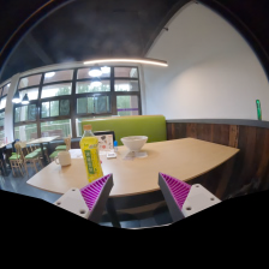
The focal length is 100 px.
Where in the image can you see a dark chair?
(142, 210)

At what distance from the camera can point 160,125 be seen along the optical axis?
1.644 metres

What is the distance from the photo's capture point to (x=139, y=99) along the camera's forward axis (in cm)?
337.6

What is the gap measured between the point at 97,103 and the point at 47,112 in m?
1.847

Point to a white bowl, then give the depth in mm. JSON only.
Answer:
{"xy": [135, 144], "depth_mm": 718}

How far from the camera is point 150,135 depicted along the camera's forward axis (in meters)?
1.598

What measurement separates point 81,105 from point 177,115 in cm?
277.7

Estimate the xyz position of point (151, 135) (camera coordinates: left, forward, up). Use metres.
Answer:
(-0.258, 1.604, -0.018)

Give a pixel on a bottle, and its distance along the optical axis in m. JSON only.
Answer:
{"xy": [90, 156], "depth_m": 0.332}

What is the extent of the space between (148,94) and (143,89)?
0.464 m

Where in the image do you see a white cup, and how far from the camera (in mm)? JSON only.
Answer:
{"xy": [62, 156], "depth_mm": 485}

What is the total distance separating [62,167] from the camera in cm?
47.1

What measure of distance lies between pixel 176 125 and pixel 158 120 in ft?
1.033

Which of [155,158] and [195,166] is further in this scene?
[155,158]

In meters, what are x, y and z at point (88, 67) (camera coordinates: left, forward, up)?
(1.568, 2.723, 2.209)

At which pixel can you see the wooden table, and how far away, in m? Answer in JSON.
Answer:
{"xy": [168, 162], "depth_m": 0.516}

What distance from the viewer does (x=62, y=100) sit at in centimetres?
262.3

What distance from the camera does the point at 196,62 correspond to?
917mm

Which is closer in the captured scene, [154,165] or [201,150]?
[154,165]

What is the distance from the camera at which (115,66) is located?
2.988 m

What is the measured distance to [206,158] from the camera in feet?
1.556

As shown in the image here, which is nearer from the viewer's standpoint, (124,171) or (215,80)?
(124,171)
